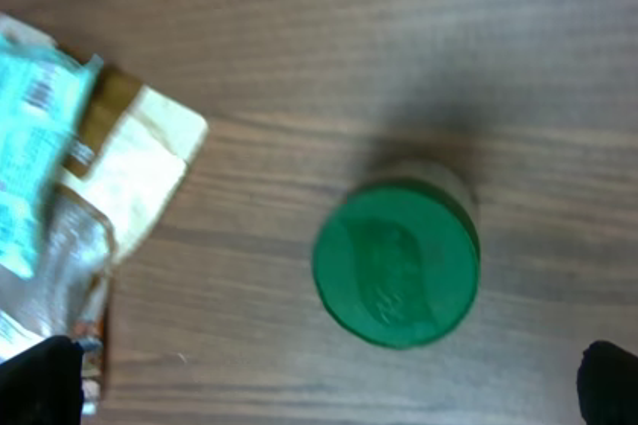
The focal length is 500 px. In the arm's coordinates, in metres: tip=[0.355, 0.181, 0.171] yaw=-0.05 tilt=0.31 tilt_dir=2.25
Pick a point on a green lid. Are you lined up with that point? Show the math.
Green lid: pixel (396, 249)
Where the gripper would land: (396, 227)
Error right in the image ≈ 0.000 m
Error up in the image ≈ -0.008 m
Image right, in the arm's axes = (cos(yaw), sin(yaw)) = (cos(-0.05), sin(-0.05)) = (0.999, -0.050)
Image up, in the arm's axes = (-sin(yaw), cos(yaw)) = (0.050, 0.999)
Move = error right * image right + error up * image up = 0.000 * (0.999, -0.050) + (-0.008) * (0.050, 0.999) = (0.000, -0.008) m
New position = tip + move = (0.355, 0.181) + (0.000, -0.008) = (0.355, 0.173) m
Length of the move = sqrt(0.000^2 + (-0.008)^2) = 0.008 m
Lined up (within 0.02 m)? 0.008 < 0.02, so yes
